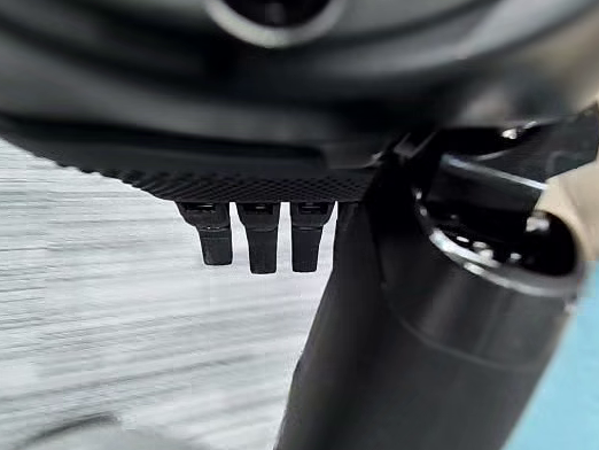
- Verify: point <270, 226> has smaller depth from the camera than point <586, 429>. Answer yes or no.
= yes
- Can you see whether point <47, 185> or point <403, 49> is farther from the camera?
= point <47, 185>
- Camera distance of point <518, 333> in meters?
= 0.048
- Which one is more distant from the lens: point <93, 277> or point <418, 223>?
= point <93, 277>
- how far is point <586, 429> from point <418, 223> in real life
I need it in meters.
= 0.592
